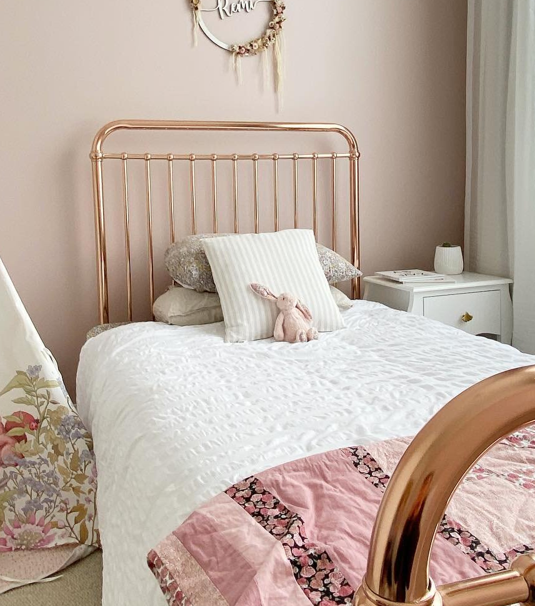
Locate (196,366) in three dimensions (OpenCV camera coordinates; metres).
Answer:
(-0.19, 0.17, 1.80)

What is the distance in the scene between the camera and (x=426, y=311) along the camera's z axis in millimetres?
2643

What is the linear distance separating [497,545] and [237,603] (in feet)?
1.11

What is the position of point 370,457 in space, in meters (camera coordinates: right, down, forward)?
(0.17, 0.26, 1.16)

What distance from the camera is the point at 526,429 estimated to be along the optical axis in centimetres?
128

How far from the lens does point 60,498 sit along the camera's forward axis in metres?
1.89

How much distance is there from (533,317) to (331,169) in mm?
1014

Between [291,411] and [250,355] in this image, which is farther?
[250,355]

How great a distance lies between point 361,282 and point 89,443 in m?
1.46

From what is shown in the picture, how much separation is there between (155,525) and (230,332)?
102 cm

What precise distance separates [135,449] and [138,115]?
1.58 m

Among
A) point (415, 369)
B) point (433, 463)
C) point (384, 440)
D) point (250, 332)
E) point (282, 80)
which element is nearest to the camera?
point (433, 463)

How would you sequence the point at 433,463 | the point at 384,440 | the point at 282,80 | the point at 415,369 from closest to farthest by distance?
the point at 433,463 < the point at 384,440 < the point at 415,369 < the point at 282,80

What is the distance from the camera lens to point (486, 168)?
9.60 ft

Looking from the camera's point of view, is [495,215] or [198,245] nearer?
[198,245]

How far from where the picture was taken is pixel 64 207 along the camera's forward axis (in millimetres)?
2491

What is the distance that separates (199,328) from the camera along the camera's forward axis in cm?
226

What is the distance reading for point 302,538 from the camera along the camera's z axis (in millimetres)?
924

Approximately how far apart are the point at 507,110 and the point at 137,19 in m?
1.55

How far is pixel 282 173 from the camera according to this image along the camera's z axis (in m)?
2.80

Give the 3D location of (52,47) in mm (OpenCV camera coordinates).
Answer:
(-796, -947, 2403)

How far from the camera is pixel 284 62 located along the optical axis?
2.75 metres
